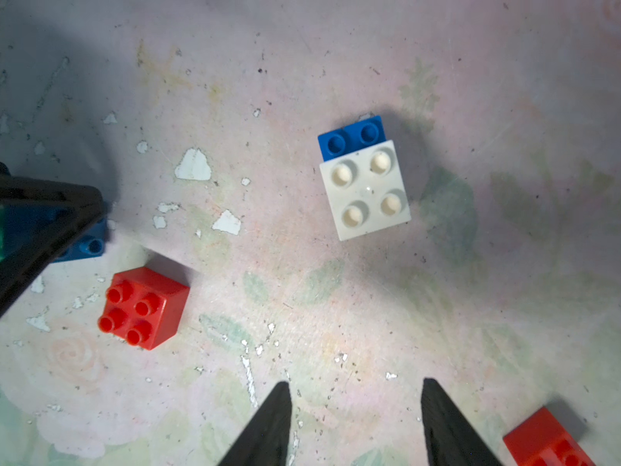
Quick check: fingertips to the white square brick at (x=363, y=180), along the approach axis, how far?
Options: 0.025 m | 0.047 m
0.047 m
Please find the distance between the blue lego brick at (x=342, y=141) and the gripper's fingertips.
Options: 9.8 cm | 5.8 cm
9.8 cm
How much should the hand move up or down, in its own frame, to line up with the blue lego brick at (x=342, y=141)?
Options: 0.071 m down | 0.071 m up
0.071 m up
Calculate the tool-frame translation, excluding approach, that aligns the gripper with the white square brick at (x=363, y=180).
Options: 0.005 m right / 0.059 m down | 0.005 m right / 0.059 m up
0.005 m right / 0.059 m up
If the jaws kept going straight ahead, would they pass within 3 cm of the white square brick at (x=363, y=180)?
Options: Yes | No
No
